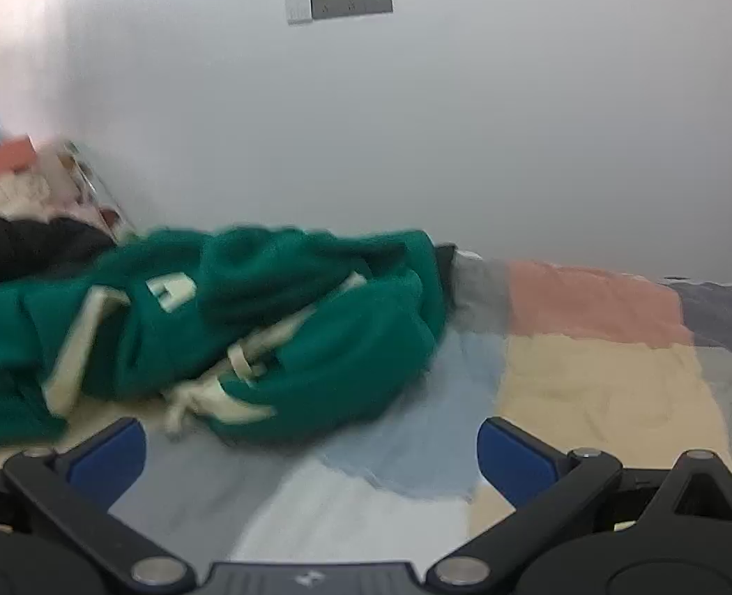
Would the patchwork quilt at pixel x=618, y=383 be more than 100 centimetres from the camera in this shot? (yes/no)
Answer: no
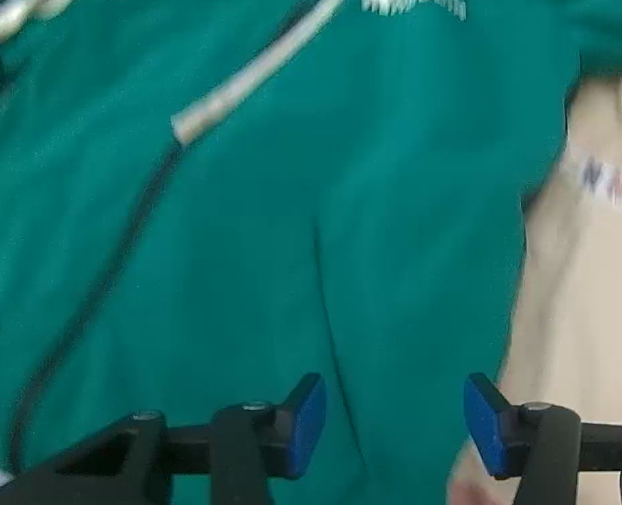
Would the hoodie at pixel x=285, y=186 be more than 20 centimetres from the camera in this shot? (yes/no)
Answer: yes
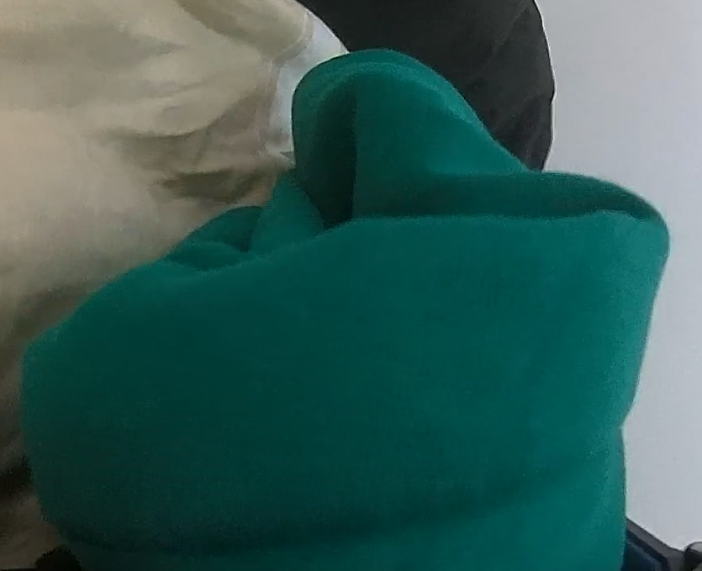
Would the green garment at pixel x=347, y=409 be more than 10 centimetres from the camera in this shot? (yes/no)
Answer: no
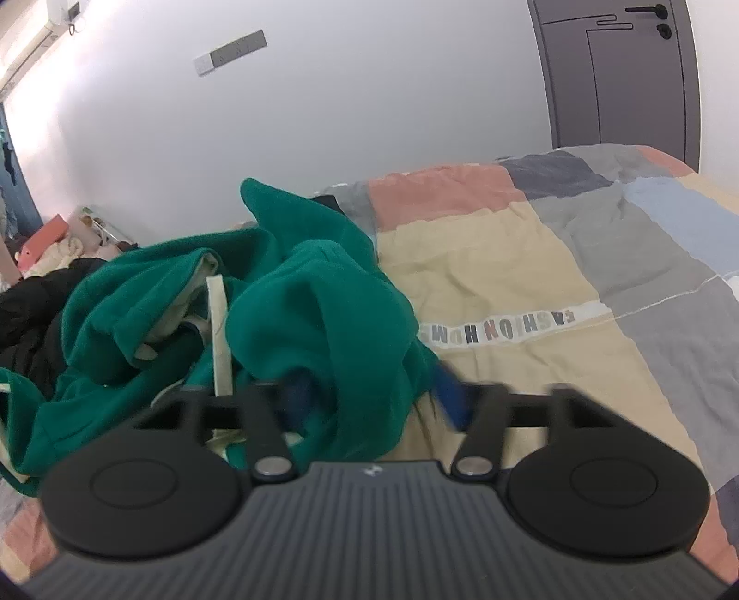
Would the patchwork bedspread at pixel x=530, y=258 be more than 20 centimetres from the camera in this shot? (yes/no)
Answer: yes
